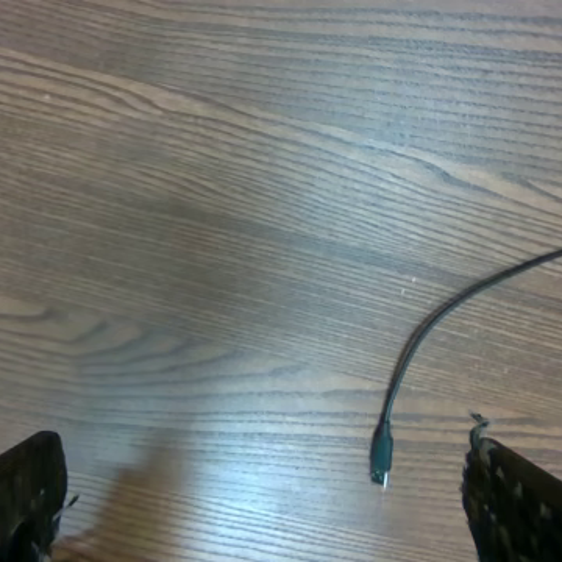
Operator: Tell the distance of the fingers tips to the small plug at (381, 451).
Robot: About 12.2 inches
